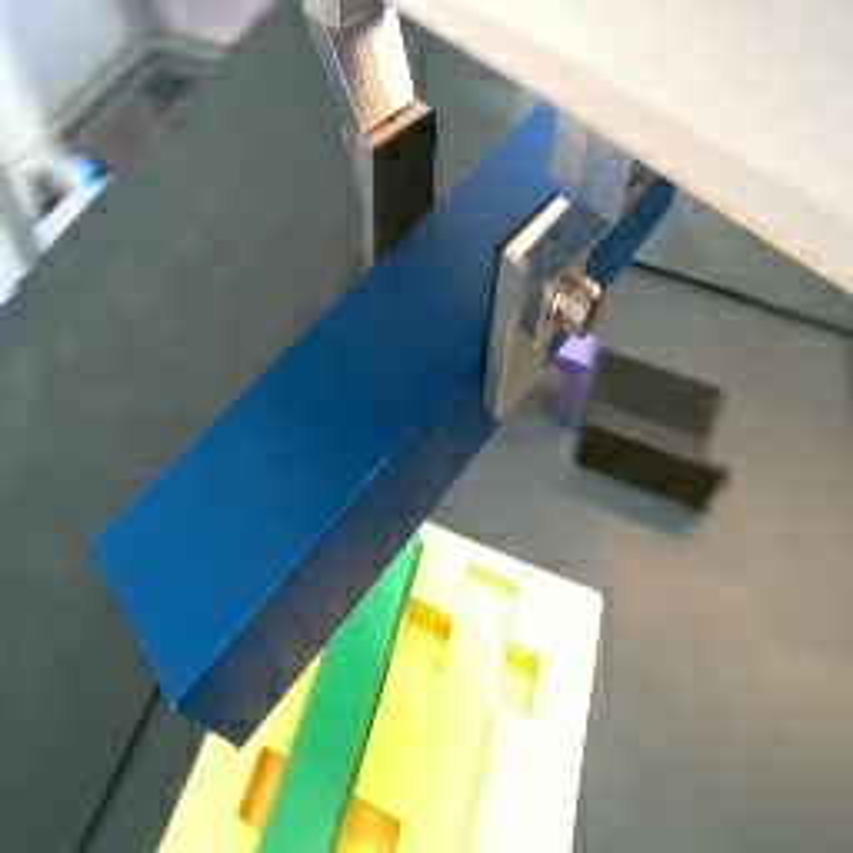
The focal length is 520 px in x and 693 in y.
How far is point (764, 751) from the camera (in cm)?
37.9
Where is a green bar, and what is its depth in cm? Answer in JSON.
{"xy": [311, 798], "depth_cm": 29.3}
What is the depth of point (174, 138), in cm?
45.6
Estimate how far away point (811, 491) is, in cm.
47.6
